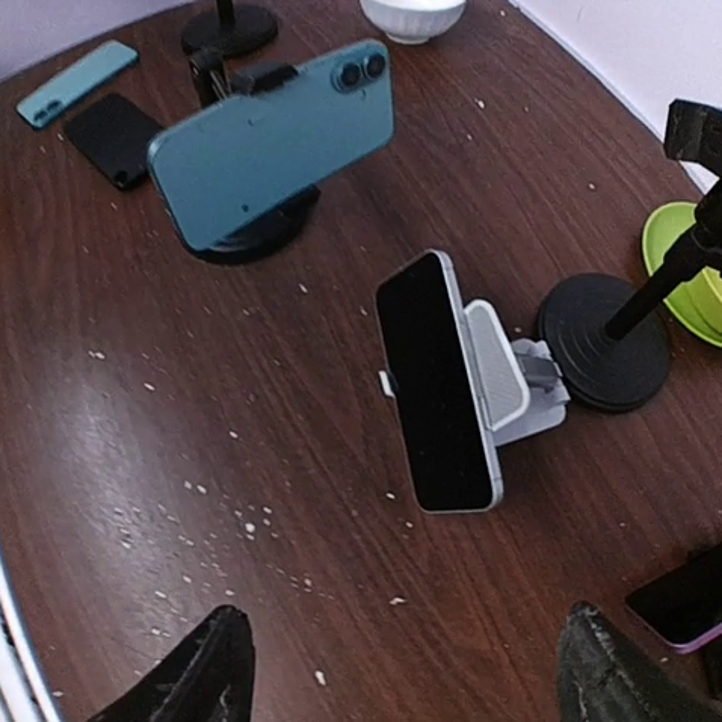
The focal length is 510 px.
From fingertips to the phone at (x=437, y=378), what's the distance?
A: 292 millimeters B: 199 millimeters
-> B
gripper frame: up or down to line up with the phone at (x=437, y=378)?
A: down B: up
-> A
